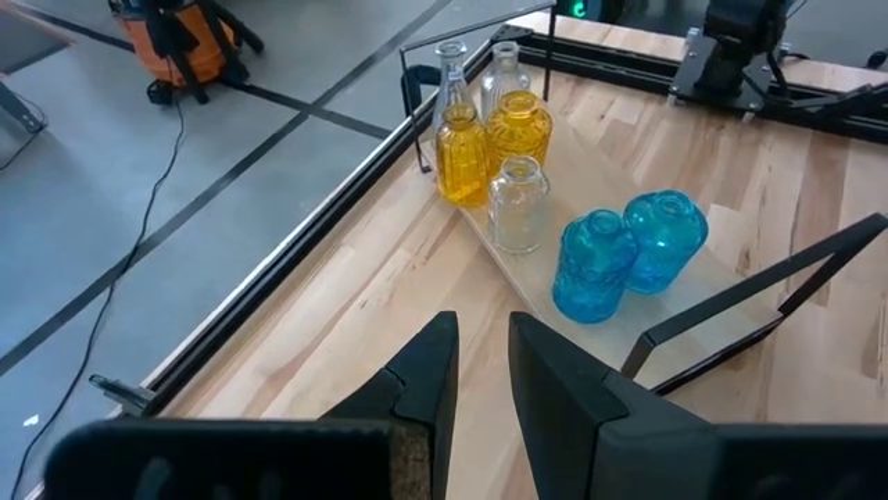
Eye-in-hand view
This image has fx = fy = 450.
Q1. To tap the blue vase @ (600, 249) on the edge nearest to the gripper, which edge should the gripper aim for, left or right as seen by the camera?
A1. left

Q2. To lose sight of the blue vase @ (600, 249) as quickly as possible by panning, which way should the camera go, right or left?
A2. left

